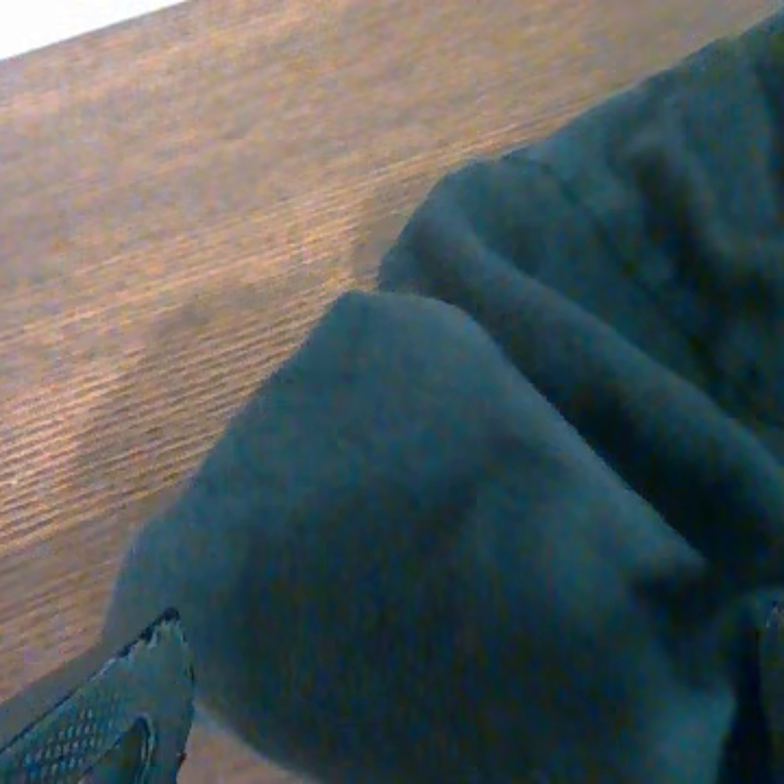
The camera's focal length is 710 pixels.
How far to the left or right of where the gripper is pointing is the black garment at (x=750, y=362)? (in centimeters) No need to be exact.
right 6 cm

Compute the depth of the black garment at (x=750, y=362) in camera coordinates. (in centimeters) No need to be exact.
16 cm

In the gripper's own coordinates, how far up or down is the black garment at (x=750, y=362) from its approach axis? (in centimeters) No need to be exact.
up 1 cm

